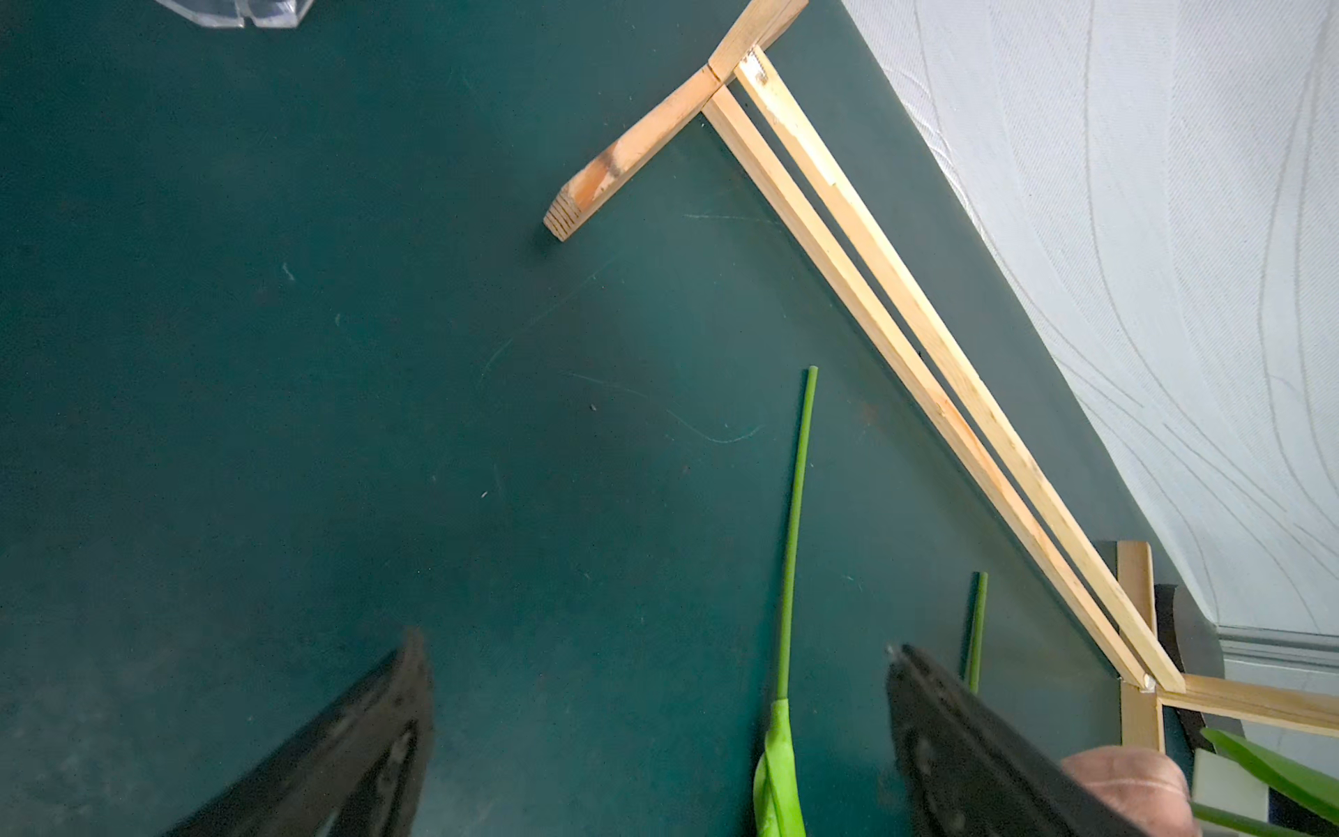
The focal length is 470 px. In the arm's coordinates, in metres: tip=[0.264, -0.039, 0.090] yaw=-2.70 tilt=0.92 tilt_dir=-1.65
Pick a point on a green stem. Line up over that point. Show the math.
Green stem: at (802, 451)
Spot straight below the gripper: (532, 623)
Gap right in the image ≈ 0.142 m
Gap up in the image ≈ 0.070 m
Image right, in the arm's axes = (cos(yaw), sin(yaw)) = (cos(-2.70), sin(-2.70)) = (-0.904, -0.427)
Image up, in the arm's axes = (-sin(yaw), cos(yaw)) = (0.427, -0.904)
Move = gap right × image right + gap up × image up = 0.142 × (-0.904, -0.427) + 0.070 × (0.427, -0.904) = (-0.098, -0.124) m
Target = tip + move = (0.264, -0.039) + (-0.098, -0.124) = (0.166, -0.163) m
Length of the move = √((-0.098)² + (-0.124)²) = 0.158 m
Lined up before the move (within 0.02 m)? 0.158 ≥ 0.02, so no
